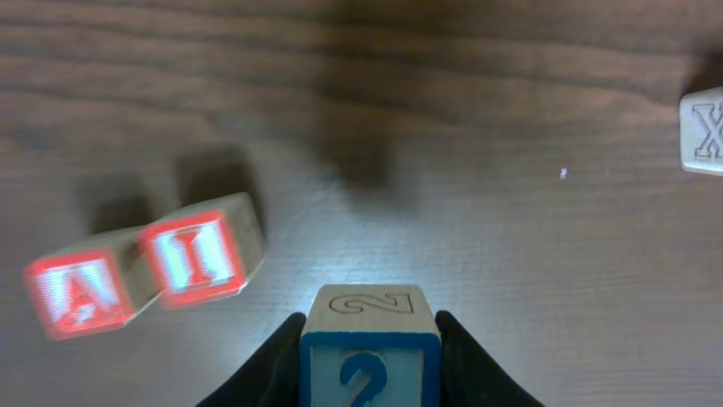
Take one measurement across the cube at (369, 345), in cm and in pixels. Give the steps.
Physical span: about 2.9 cm
Edge pixels: (299, 345), (440, 345)
Span in pixels = 440 - 299 = 141 px
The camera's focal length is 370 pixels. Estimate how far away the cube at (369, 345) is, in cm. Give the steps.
Depth = focal length * physical span / span in pixels = 370 * 2.9 / 141 = 7.6 cm
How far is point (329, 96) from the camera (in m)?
0.146
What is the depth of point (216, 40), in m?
0.141
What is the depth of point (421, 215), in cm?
15.7
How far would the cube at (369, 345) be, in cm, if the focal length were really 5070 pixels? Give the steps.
Depth = focal length * physical span / span in pixels = 5070 * 2.9 / 141 = 104.3 cm
